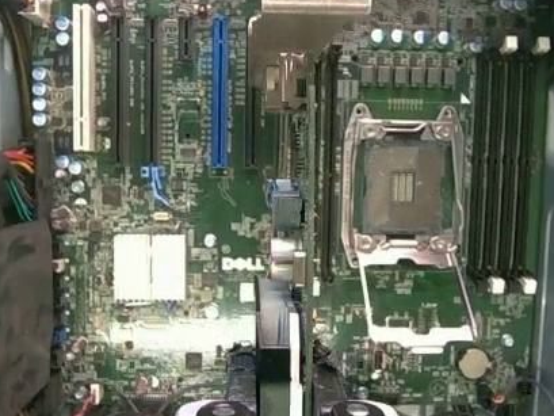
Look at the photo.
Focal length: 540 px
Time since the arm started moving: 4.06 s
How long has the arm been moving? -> 4.06 s
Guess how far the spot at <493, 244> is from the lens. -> ~344 mm
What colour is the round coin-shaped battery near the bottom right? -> The round battery is silvery.
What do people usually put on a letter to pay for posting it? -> A postage stamp
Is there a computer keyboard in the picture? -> No, there is no keyboard in the picture.
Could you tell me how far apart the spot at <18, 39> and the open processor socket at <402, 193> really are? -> ~250 mm
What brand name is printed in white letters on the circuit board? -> Dell
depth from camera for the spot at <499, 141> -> ~339 mm
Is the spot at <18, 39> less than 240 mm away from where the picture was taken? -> no
